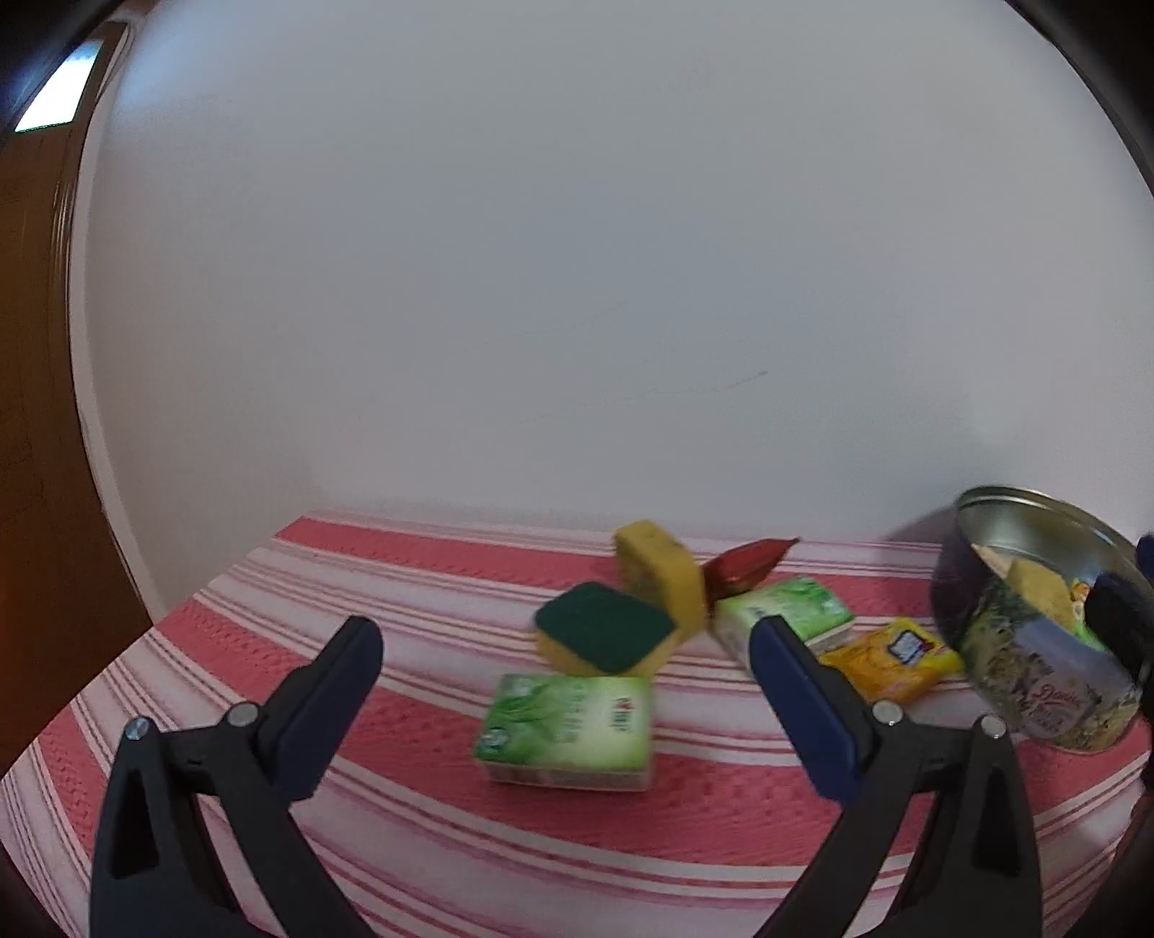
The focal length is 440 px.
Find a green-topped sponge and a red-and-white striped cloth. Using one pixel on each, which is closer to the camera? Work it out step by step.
Green-topped sponge: at (595, 630), depth ≈ 22.6 cm
Red-and-white striped cloth: at (438, 851), depth ≈ 12.9 cm
Comparison: 12.9 < 22.6
Closer to the camera: red-and-white striped cloth
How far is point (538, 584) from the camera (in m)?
0.313
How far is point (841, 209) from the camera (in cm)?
23.1
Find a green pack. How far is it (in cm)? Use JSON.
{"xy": [559, 731], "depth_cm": 16.1}
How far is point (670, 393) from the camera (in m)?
0.332
